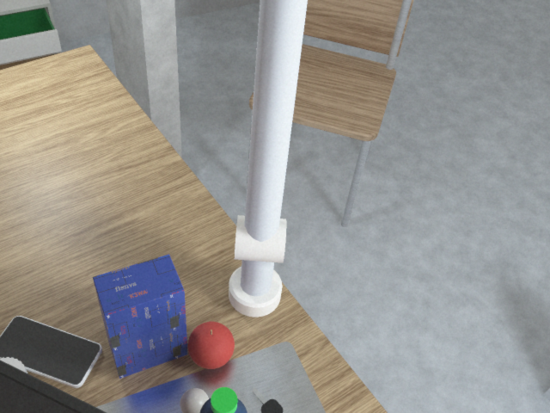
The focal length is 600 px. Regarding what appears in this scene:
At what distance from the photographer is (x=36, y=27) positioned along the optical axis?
2.251 meters

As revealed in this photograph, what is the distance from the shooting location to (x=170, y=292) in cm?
75.8

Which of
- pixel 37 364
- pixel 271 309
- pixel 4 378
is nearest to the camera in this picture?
pixel 4 378

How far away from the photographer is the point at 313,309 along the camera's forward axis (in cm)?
201.5

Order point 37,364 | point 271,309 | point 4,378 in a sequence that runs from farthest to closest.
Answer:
point 271,309 → point 37,364 → point 4,378

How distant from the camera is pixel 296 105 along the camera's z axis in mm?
1995

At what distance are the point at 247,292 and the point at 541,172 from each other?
79.84 inches

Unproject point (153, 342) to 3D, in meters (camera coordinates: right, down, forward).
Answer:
(-0.166, 0.185, 0.821)

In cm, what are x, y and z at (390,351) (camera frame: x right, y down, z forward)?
(36.9, 46.3, 193.4)

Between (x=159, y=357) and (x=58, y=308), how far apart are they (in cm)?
18.8

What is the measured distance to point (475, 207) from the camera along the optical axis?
2.391 meters

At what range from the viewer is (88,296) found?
3.085ft

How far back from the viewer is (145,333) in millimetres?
797

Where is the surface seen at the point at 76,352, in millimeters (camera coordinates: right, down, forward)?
(-288, 211, 867)

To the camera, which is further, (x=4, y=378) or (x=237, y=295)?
(x=237, y=295)

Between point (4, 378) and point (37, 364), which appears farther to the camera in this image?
point (37, 364)

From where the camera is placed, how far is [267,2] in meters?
0.602

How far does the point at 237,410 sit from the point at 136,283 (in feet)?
0.667

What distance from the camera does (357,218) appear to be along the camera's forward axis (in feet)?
7.557

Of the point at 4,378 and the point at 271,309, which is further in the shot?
the point at 271,309

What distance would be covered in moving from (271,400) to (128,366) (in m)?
0.206

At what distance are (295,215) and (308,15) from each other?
2.387ft

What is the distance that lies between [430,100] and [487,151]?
386 mm
